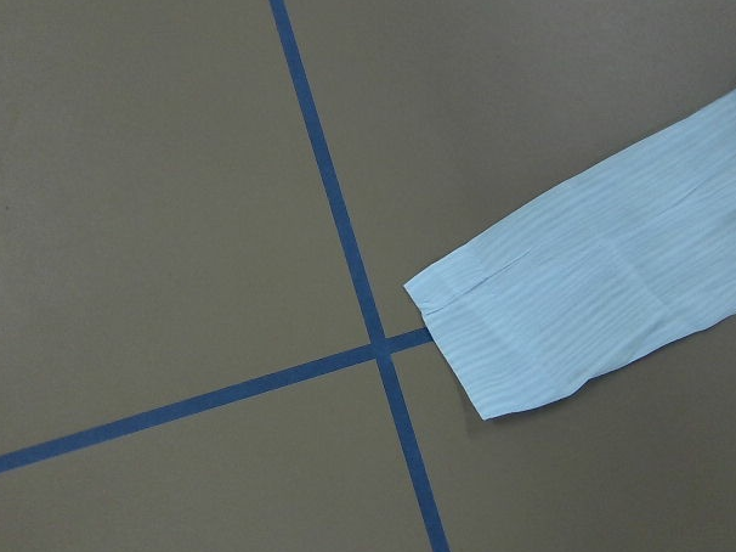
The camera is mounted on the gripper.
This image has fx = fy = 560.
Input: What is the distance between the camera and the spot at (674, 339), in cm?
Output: 35.1 cm
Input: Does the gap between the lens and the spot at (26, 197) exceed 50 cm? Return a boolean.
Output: False
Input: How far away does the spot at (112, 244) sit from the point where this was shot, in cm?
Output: 36.5 cm
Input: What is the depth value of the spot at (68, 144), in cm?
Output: 37.8 cm
